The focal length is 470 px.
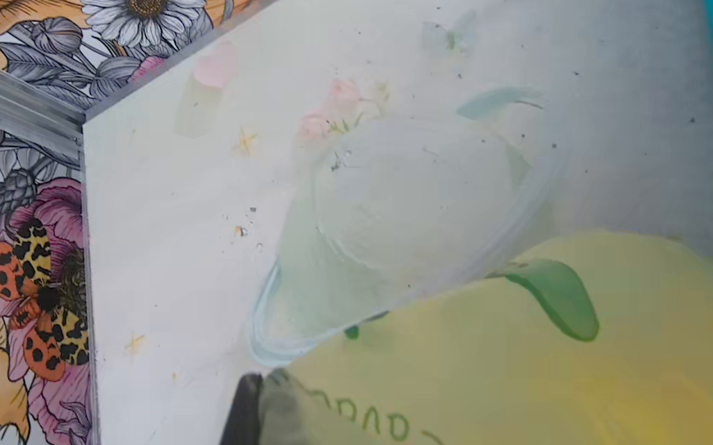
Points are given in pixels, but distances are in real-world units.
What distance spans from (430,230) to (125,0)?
351 millimetres

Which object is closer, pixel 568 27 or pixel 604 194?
pixel 604 194

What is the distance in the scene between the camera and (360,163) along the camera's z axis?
0.380 meters

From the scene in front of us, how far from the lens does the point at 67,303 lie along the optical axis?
0.473 meters

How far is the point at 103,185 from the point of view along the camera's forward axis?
466mm

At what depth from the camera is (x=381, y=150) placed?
37.6cm

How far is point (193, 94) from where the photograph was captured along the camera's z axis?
1.474ft

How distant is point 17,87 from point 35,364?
271 millimetres

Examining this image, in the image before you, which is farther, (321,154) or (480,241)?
(321,154)

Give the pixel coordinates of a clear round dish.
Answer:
[381,231]

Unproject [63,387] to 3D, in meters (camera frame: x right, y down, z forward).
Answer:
(-0.287, 0.151, 0.445)

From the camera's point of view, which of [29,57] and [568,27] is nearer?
[568,27]

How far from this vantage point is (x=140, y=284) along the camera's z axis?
0.427 metres

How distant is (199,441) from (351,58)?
0.316 metres

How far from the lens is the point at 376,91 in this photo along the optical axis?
15.23 inches

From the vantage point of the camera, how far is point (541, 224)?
33.3cm

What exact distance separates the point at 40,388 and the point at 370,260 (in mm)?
331

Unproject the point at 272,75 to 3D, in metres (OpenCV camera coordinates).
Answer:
(-0.080, -0.130, 0.423)
